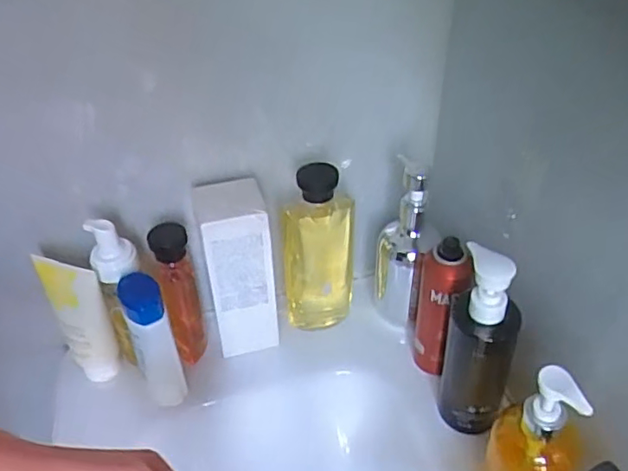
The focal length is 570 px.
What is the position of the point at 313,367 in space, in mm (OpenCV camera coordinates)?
(0, 152, 659)

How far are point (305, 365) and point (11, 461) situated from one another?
14.77 inches

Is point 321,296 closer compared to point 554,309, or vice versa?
point 554,309

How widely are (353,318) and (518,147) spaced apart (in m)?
0.28

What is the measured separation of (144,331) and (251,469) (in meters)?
0.21

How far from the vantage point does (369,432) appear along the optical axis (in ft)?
2.05

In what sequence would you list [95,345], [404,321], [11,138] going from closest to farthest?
[11,138] → [95,345] → [404,321]

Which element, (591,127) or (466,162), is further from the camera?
(466,162)

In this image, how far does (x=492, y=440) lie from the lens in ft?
1.61

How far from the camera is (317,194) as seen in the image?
1.885 ft

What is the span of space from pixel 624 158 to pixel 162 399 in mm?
535

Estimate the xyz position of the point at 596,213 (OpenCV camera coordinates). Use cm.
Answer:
(29.5, -2.3, 60.0)

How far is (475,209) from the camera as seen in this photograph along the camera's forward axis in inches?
25.52

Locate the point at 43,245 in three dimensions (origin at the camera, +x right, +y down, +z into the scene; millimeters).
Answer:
(-284, 10, 604)

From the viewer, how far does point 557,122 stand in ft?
1.89

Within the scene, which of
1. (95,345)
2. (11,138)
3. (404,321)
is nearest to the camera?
(11,138)

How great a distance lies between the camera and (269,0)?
0.55 meters

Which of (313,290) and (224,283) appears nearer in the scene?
(224,283)

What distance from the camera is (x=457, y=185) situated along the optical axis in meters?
0.65

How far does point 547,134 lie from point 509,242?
0.13 meters

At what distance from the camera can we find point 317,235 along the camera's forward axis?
24.77 inches

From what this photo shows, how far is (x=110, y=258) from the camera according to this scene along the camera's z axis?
56.3cm

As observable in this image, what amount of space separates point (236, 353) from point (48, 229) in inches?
9.69
